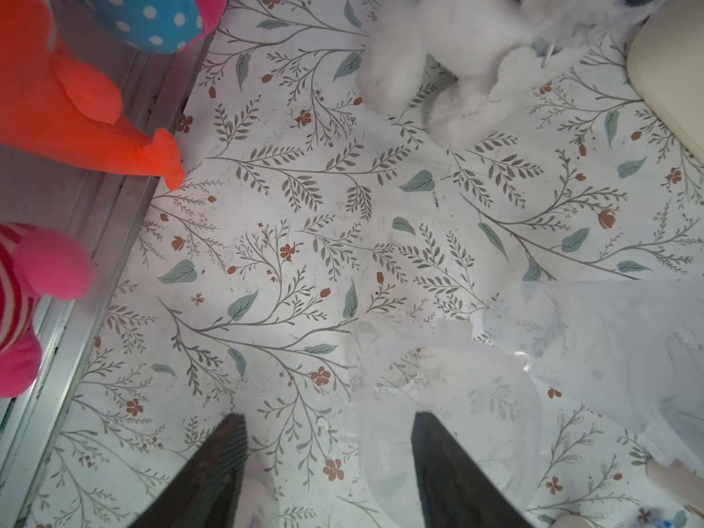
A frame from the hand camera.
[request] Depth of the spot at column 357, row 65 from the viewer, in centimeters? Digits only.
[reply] 26.2
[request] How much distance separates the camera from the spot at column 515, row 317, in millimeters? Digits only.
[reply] 265
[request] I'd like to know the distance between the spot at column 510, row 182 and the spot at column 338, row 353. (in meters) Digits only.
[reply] 0.207
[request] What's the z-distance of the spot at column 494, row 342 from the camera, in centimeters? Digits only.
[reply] 26.4
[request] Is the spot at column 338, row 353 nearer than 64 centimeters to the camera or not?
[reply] Yes.
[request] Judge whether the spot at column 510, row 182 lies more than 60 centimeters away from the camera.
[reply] No.
